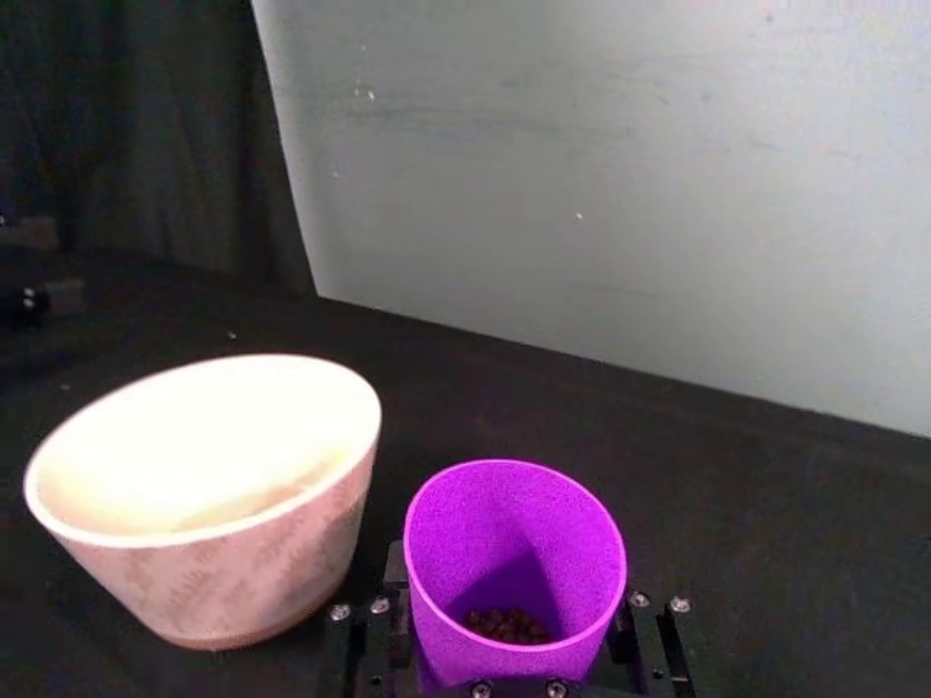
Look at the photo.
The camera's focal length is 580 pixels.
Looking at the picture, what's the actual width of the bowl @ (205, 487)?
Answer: 13.1 cm or so.
